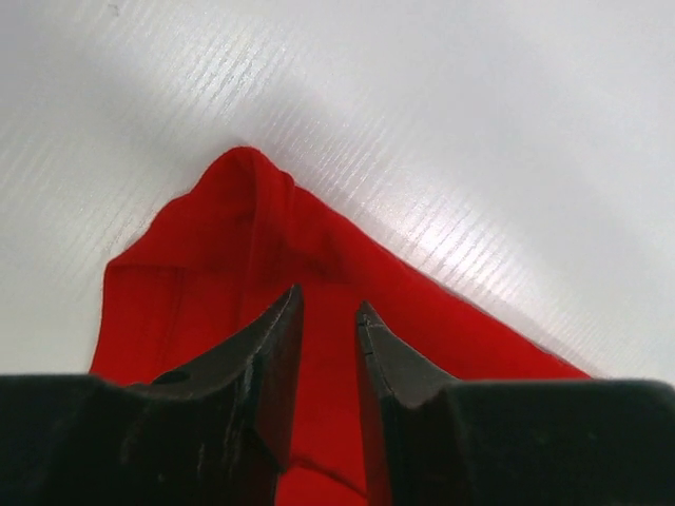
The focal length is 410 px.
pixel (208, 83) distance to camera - 14.9 cm
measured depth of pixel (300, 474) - 19.4 cm
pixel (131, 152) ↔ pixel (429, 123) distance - 11.5 cm
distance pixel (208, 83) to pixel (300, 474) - 17.4 cm
